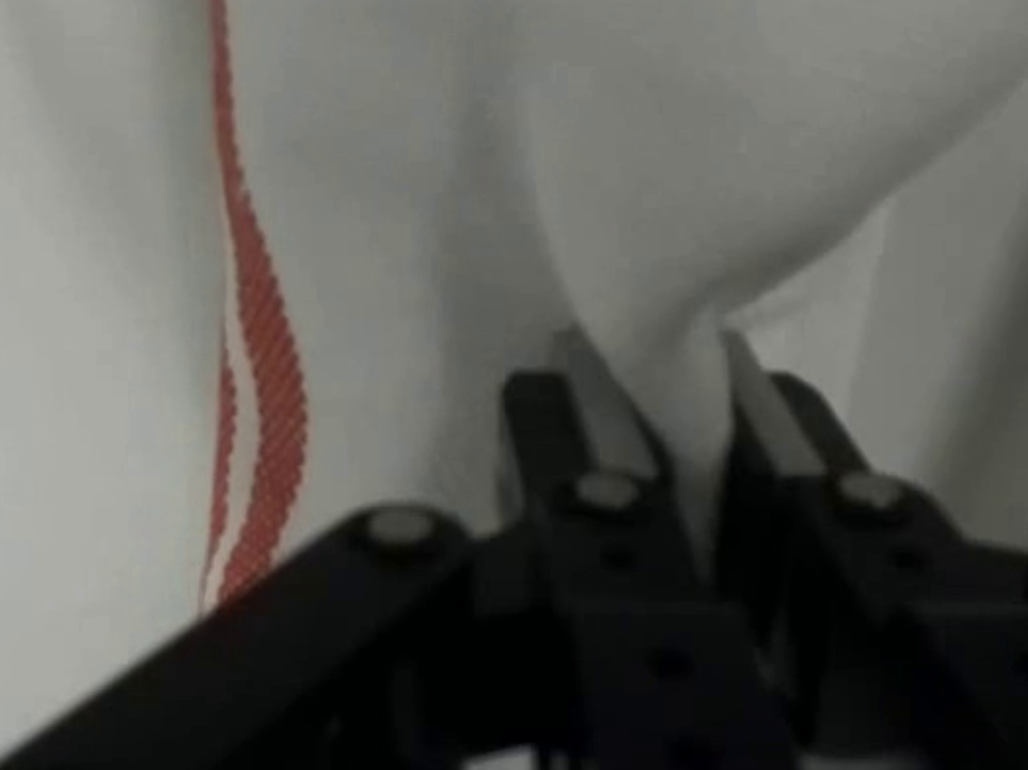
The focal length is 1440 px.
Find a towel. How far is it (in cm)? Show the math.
Pixel: (610, 42)
Edges: (220, 157), (928, 159)
Apparent span = √((928 - 220)² + (159 - 157)²) = 708 px
Physical span ≈ 7.8 cm
Depth = focal length · physical span / apparent span = 1440 · 7.8 / 708 = 15.9 cm
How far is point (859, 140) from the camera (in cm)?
14.2
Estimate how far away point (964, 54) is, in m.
0.142
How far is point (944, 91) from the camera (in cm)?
14.2
